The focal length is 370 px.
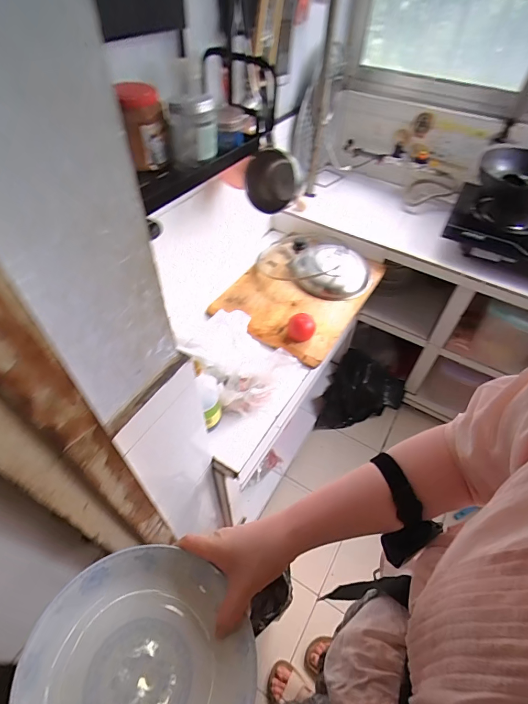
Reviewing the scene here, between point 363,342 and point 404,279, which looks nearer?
point 404,279

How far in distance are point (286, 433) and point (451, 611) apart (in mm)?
1315

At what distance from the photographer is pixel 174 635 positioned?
14.15 inches

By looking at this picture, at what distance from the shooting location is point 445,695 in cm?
23.3

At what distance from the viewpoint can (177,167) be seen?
73.5 cm

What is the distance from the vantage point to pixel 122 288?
38.2 cm

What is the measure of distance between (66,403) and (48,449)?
0.06 metres

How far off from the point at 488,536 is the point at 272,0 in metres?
1.27

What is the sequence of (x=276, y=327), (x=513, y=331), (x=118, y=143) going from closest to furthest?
(x=118, y=143) < (x=276, y=327) < (x=513, y=331)

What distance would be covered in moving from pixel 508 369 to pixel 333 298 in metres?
0.71

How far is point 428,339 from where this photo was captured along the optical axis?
1434mm

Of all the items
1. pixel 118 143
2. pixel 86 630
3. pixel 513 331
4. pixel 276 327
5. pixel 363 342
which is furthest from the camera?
pixel 363 342

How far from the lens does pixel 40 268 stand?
0.993ft

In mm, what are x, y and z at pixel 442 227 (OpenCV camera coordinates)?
(694, -482, 1415)

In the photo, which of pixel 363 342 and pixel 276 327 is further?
pixel 363 342

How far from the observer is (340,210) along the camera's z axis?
1.43m

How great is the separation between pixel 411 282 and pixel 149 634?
139.5 centimetres

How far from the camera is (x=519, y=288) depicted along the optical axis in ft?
3.51

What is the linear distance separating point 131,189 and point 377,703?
1.728 feet

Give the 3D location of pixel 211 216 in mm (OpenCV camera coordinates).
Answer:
(-185, -479, 1285)

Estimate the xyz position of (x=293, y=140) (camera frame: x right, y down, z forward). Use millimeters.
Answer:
(107, -764, 1320)

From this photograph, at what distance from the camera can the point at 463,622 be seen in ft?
0.75

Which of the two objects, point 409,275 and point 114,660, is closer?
point 114,660
